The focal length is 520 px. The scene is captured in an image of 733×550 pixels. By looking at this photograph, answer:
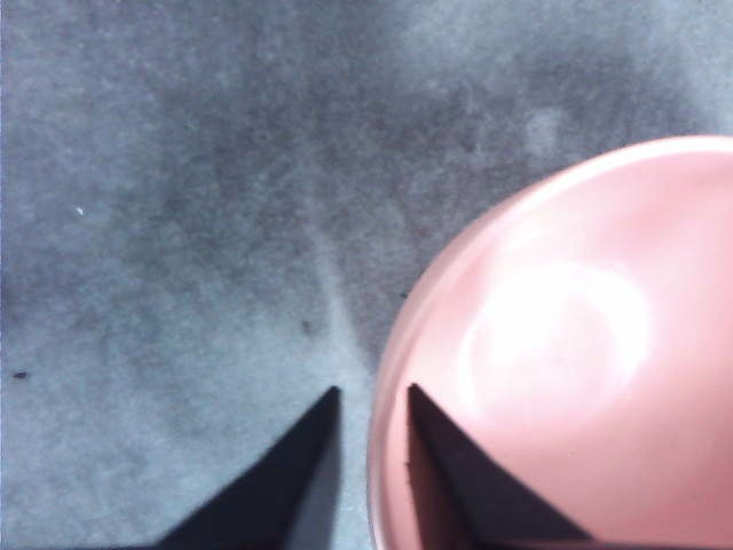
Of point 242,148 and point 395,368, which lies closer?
point 395,368

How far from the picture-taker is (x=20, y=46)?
0.420ft

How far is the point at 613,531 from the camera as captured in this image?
0.142 meters

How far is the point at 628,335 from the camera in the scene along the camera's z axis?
0.154 meters

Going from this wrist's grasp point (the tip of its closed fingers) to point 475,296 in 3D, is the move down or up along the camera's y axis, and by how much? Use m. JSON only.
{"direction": "up", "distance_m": 0.024}

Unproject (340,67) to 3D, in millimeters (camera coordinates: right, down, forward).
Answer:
(-9, -56, 140)

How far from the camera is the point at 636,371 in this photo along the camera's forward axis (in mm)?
155

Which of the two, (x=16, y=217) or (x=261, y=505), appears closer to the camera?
(x=261, y=505)

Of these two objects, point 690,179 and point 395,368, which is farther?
point 690,179

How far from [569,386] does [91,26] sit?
0.529 ft

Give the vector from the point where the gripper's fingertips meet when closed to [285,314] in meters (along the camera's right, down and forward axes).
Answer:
(-0.027, -0.019, 0.025)

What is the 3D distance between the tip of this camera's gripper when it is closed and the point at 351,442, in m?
0.041

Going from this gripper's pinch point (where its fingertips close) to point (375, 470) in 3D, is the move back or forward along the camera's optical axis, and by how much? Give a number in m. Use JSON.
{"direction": "back", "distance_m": 0.032}

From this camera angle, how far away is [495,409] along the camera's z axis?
0.152m

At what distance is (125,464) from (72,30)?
117 millimetres

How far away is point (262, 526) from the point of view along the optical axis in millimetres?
70

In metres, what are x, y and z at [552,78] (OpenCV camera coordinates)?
(0.050, -0.056, 0.148)

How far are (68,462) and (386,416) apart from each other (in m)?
0.110

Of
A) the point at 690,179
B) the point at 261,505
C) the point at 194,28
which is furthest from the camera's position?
the point at 194,28

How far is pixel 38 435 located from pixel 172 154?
87 mm

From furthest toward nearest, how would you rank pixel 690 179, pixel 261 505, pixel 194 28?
pixel 194 28, pixel 690 179, pixel 261 505

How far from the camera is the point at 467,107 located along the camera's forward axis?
0.479 feet

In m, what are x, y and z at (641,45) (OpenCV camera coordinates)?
(0.076, -0.066, 0.150)

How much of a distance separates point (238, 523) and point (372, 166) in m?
0.100

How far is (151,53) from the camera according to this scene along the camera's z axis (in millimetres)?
133

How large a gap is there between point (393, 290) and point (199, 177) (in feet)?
0.203

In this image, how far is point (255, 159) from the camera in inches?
5.53
